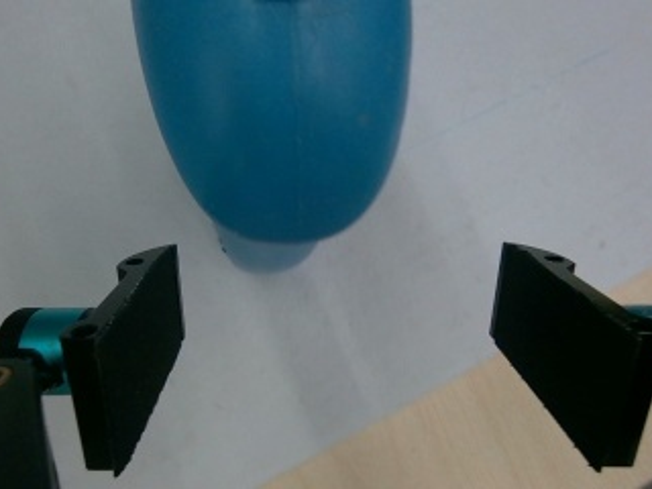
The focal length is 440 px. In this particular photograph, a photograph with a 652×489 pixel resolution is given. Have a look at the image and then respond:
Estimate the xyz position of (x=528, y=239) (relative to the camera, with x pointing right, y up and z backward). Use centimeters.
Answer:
(11.5, 0.3, -26.3)

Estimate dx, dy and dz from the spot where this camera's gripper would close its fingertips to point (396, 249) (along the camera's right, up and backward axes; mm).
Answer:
(38, 4, -135)

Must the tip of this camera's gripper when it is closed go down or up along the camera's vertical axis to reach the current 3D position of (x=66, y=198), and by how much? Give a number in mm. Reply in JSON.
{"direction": "up", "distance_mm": 30}

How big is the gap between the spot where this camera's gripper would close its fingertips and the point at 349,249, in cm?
13.0

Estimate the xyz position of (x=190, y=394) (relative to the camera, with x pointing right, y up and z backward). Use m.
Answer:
(-0.069, -0.076, -0.219)

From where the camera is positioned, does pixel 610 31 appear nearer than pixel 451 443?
No

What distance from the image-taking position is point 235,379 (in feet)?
0.73

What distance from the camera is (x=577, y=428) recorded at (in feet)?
0.26

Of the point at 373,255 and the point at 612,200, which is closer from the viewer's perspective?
the point at 373,255

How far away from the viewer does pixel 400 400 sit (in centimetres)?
23.9

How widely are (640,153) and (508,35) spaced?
10.8 centimetres

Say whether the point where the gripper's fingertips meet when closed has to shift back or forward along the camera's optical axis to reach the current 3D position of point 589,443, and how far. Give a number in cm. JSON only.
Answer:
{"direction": "back", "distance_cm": 3.5}

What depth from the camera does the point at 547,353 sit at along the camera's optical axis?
88 mm

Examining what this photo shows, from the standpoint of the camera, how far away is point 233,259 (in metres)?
0.22

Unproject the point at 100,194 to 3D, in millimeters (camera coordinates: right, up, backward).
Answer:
(-117, 26, -221)

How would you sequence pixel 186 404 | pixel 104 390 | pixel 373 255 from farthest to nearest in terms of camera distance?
pixel 373 255 → pixel 186 404 → pixel 104 390

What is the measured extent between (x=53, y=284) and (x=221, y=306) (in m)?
0.08

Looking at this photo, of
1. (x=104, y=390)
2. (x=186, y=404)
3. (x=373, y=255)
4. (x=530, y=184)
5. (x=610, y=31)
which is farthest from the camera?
(x=610, y=31)

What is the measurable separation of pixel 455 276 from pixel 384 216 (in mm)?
52

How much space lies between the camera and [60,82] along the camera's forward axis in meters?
0.22

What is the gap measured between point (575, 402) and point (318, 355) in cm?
16.3

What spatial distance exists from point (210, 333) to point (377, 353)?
0.09 meters

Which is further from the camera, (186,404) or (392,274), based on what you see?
(392,274)

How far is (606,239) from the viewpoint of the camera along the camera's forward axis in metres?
0.27

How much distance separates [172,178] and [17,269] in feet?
0.29

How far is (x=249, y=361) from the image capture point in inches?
8.91

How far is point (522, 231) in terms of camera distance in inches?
10.35
